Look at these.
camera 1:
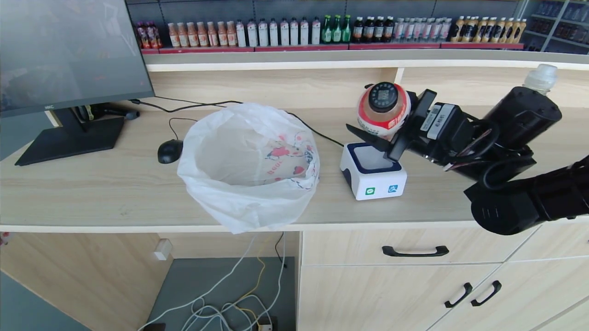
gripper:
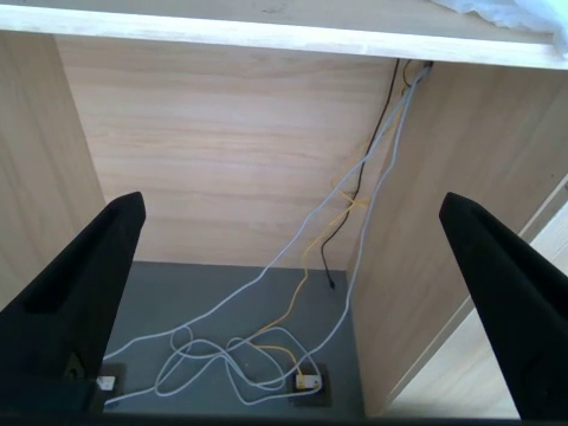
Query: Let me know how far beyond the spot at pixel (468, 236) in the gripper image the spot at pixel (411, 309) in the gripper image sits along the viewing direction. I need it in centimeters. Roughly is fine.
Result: It's 66 cm deeper.
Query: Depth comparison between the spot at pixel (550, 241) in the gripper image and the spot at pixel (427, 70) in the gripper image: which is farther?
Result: The spot at pixel (427, 70) in the gripper image is deeper.
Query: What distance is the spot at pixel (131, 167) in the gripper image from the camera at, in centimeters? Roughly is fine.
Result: Depth: 96 cm.
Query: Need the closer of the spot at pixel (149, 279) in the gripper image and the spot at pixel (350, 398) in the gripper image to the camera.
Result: The spot at pixel (350, 398) in the gripper image is closer to the camera.
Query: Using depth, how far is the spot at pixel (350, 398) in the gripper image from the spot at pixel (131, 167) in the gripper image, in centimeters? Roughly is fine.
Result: roughly 80 cm
